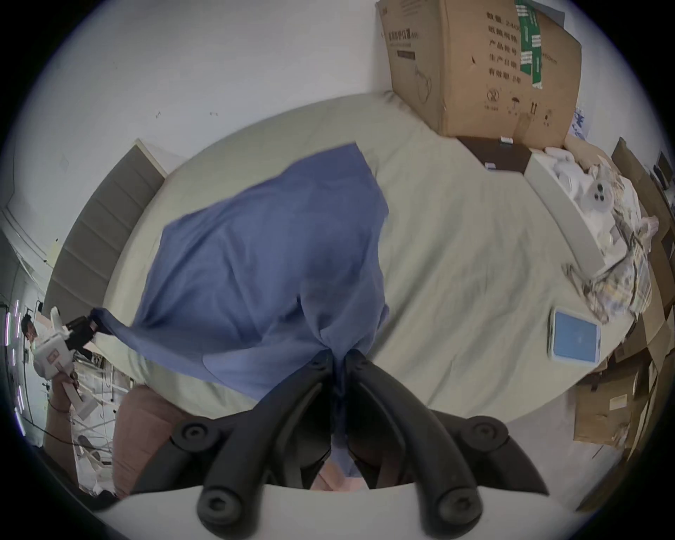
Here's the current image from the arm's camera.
between the spot at [233, 297] and the spot at [236, 234] which is further from camera Answer: The spot at [236, 234].
How far off is the spot at [404, 245] from whoever took this picture? A rough figure will do. Spell it out. Answer: Eleven inches.
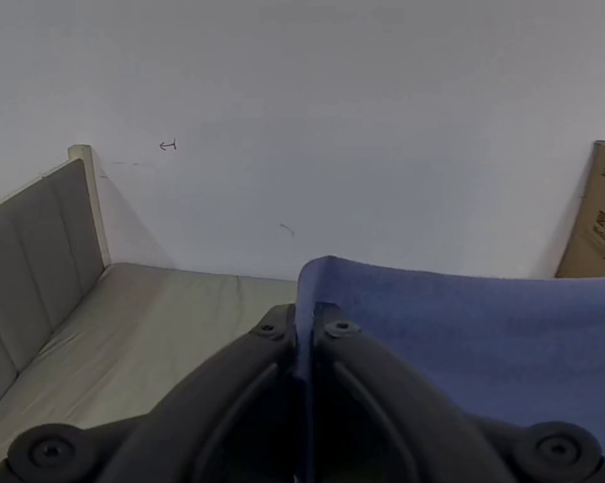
between the spot at [94, 99] and the spot at [20, 298] which is further from camera Answer: The spot at [94, 99].
How far off is the spot at [264, 286] from whoever took this picture? A rough figure will do. Spell it out. Answer: Forty-one inches.
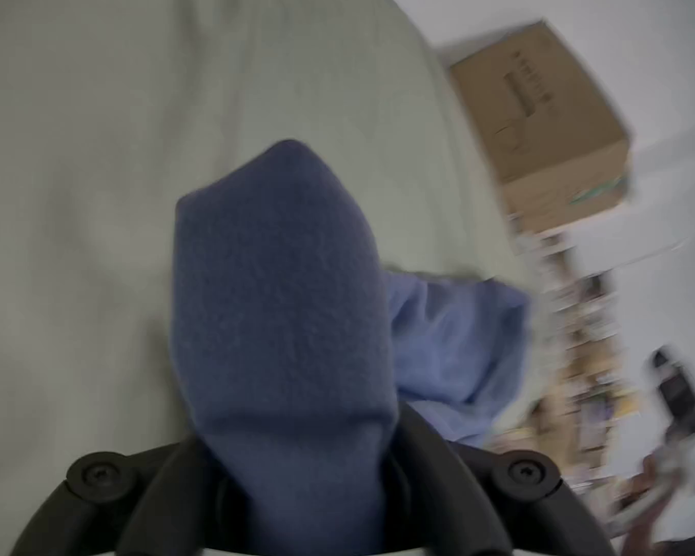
between the spot at [89, 108] and the spot at [180, 56] which is further from camera Answer: The spot at [180, 56].
How far off is the spot at [147, 145] from whoever took this picture? A rough figure will do. Spell it out. Answer: Three inches.
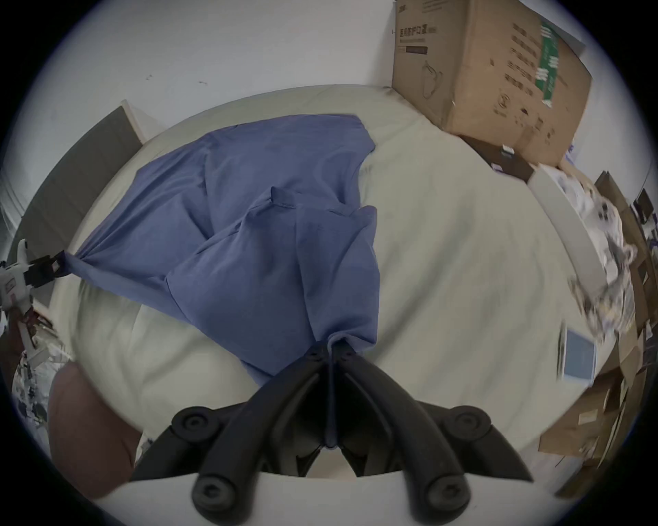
between the spot at [188, 274] and the spot at [182, 229] which is further from camera Answer: The spot at [182, 229].
How far off is the spot at [398, 334] from whoever took this picture? A rough figure will do. Spell it out. Answer: Six inches.
